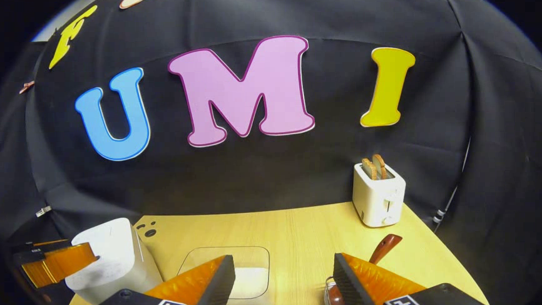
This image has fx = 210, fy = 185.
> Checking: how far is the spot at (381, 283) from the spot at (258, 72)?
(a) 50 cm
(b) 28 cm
a
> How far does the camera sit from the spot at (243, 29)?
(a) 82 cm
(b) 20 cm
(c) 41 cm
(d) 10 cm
c
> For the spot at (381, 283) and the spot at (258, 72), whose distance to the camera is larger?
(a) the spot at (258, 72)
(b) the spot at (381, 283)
a
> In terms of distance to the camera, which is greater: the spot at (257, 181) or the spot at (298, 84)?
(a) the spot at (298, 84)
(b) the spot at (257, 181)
b
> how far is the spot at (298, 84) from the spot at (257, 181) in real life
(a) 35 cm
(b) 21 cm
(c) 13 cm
a
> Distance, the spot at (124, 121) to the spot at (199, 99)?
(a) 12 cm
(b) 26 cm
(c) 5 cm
b
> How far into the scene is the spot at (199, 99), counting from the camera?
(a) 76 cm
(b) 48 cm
b
